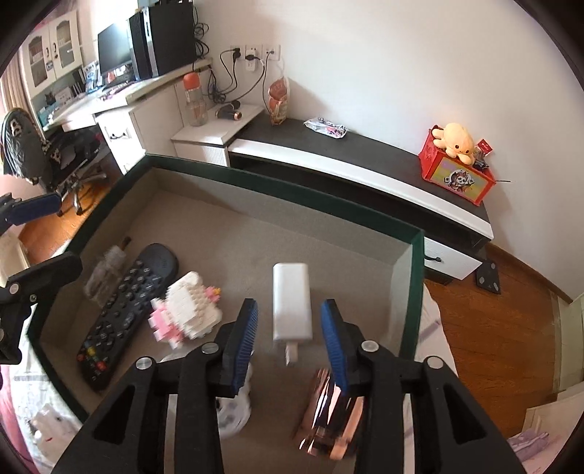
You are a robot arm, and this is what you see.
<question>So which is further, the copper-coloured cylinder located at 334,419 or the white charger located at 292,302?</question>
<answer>the white charger</answer>
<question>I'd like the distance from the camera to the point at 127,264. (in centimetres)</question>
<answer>It's 18.1cm away.</answer>
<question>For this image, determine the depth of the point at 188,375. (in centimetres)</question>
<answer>Somewhere near 6.2cm.</answer>
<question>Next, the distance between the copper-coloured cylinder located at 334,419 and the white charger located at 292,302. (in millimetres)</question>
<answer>Approximately 75mm.</answer>
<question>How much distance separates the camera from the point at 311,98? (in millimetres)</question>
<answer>Approximately 871mm.</answer>
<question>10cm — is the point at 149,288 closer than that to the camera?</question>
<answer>no</answer>
